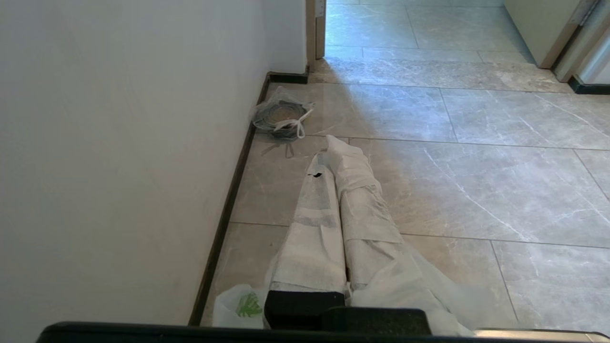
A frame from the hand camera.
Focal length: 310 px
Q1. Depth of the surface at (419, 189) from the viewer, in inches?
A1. 39.4

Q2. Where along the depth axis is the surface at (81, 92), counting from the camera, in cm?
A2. 37.4

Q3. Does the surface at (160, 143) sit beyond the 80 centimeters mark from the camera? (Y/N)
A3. N.

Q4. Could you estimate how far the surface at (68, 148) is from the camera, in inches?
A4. 14.1

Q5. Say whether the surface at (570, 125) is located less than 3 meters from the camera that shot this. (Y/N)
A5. Y.

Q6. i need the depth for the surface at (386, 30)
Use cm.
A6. 179.4

